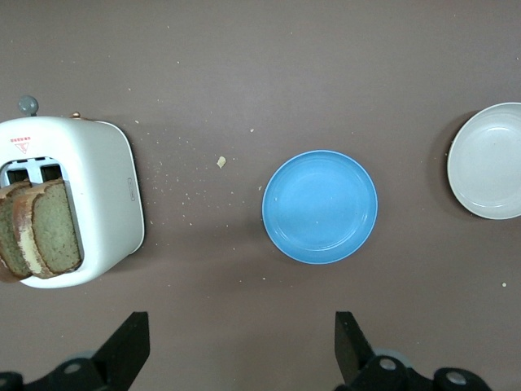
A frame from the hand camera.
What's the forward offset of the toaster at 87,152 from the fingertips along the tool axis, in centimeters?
25 cm.
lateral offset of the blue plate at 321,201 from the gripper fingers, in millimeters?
112 mm right.
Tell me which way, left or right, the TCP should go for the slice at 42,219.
Left.
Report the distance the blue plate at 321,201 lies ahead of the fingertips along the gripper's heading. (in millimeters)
397 mm.
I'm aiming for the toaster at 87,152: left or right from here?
Left.
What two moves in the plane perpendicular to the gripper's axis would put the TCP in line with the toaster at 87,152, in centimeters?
22 cm left, then 10 cm up.
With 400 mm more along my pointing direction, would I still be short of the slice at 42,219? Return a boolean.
False
